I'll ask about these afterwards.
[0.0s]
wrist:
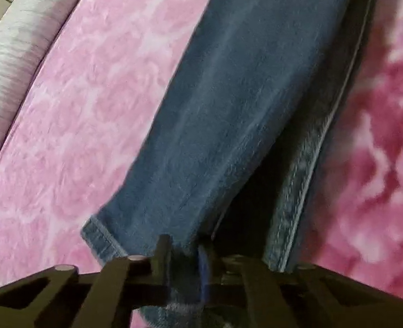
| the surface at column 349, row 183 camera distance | 165 mm |
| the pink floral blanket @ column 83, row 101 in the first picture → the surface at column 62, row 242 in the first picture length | 211 mm |
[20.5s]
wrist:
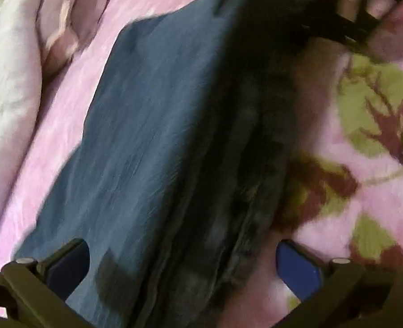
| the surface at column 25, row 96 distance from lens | 751 mm |
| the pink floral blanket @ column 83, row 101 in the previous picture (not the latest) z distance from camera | 459 mm |
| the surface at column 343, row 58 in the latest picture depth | 181 mm |
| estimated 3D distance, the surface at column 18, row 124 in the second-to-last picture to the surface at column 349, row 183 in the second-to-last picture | 683 mm |
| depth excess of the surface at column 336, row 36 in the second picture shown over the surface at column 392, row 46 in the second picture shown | 28 mm |
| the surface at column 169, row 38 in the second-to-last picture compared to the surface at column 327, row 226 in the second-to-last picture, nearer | The surface at column 327, row 226 in the second-to-last picture |
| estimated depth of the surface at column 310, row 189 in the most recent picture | 161 mm |
